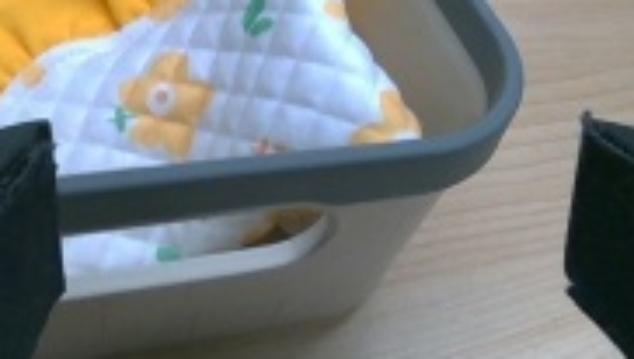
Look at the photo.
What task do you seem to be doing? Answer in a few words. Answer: Possibly grasping or moving the bin
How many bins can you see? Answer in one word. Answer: One
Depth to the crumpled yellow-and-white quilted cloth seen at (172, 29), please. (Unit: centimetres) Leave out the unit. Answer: 22.1
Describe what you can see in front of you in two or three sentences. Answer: A pale plastic bin with a dark grey rim sits on a light wood-grain surface. Inside it is white quilted fabric printed with yellow-orange flowers and green leaves, along with some plain yellow-orange fabric. Two black gripper fingers show at the left and right edges of the view.
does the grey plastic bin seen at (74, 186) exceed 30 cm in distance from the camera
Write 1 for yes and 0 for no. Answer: 0
